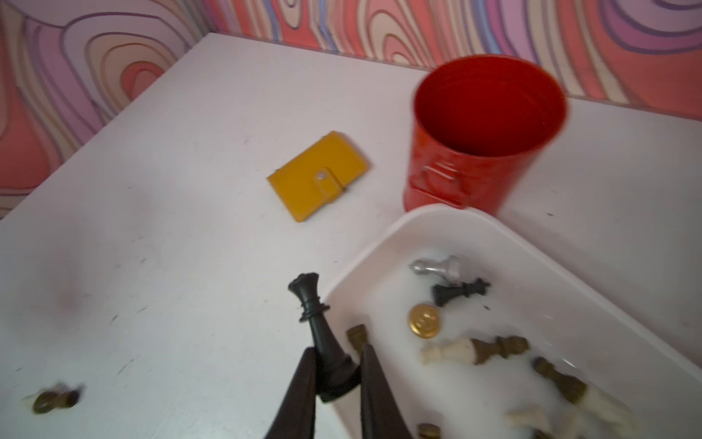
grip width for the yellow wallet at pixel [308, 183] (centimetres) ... 11
